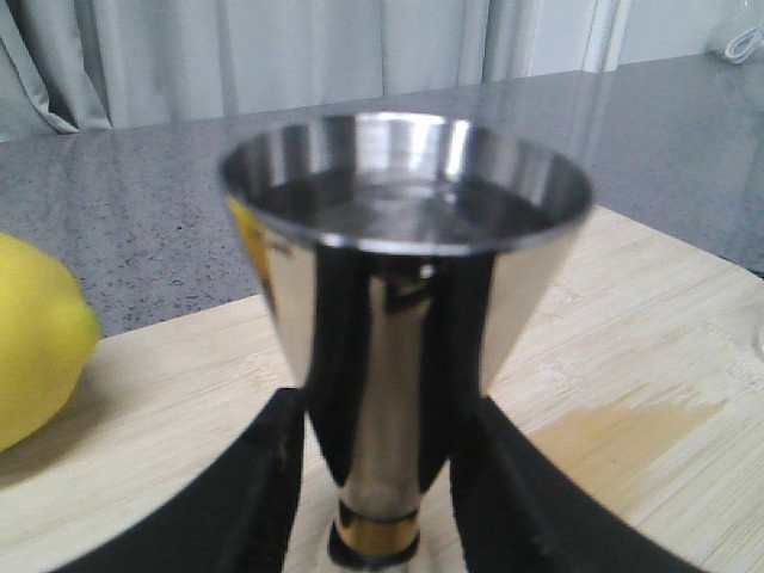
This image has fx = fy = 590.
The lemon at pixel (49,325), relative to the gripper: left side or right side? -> I'm going with left.
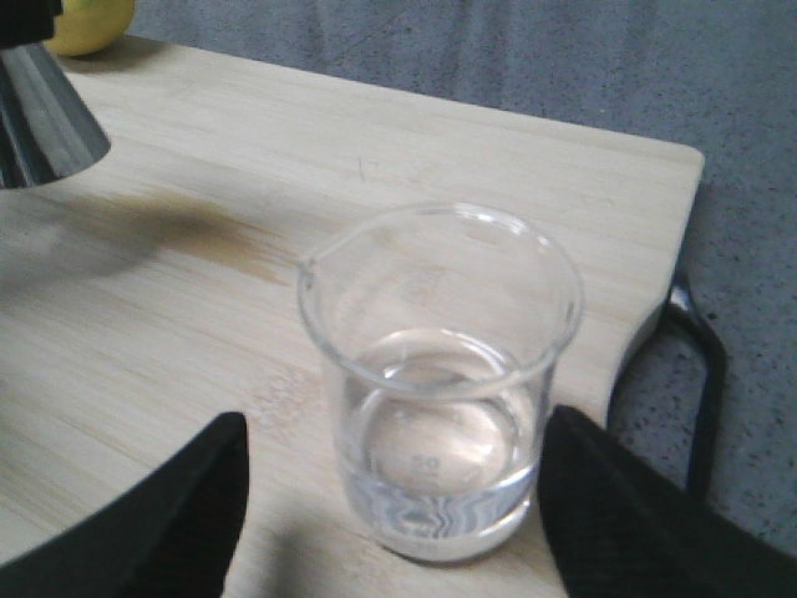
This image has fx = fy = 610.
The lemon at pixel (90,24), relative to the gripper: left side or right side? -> I'm going with left.
